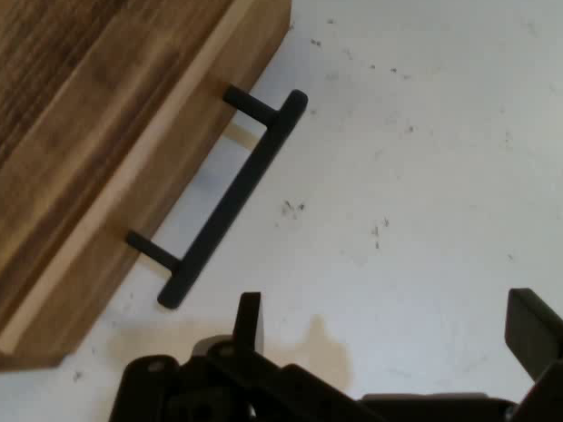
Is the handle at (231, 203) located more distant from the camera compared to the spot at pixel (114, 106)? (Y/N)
Y
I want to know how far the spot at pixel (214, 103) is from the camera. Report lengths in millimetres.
Maybe 391 millimetres.
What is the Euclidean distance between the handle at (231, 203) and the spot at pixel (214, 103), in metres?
approx 0.074 metres
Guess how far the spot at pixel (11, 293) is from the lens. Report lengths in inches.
It's about 11.8 inches away.
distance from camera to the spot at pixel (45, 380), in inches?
I'd say 16.2 inches.
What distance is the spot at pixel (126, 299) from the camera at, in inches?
Roughly 16.8 inches.
